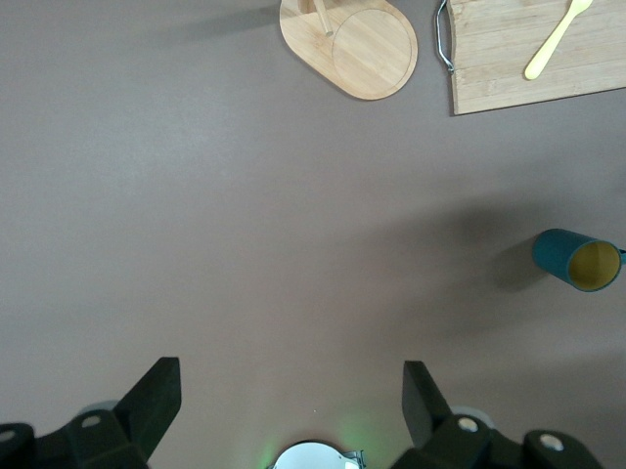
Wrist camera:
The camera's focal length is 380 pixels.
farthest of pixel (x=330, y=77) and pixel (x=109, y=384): pixel (x=109, y=384)
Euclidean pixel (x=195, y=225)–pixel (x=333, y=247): 23cm
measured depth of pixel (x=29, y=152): 59cm
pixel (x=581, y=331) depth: 69cm
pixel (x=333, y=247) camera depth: 64cm
